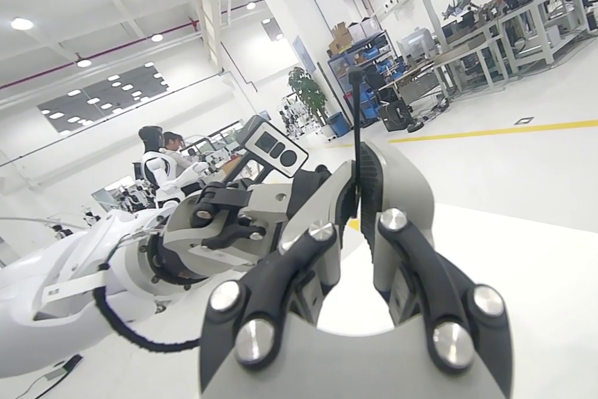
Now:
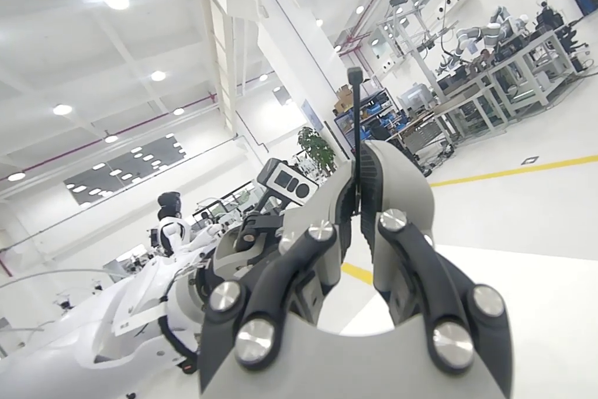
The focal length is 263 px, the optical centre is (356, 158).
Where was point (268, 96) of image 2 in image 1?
[256, 28]
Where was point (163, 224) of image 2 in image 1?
[146, 158]
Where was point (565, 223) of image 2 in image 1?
[547, 185]
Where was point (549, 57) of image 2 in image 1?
[565, 9]
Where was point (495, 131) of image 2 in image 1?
[494, 87]
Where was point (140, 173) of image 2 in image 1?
[120, 103]
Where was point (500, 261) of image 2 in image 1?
[492, 224]
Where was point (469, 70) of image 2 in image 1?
[478, 17]
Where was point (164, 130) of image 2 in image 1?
[142, 57]
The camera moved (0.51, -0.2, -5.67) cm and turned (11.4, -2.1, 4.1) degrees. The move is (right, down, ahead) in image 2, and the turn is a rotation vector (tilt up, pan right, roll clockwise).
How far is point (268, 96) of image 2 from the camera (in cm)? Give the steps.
Same point in image 1: (256, 28)
Lens distortion: small
With the camera's turn undone = (256, 28) rotated by (-11.4, 2.1, -4.1) degrees = (267, 96)
Shift in x = 267 - 268 = -1 px, too small to triangulate
Estimated depth ~ 782.2 cm
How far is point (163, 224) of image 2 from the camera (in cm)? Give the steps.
Same point in image 1: (146, 158)
Lens distortion: small
With the camera's turn undone = (146, 158) rotated by (-11.4, 2.1, -4.1) degrees = (159, 225)
Shift in x = 159 - 163 = -4 px, too small to triangulate
Estimated depth ~ 241.2 cm
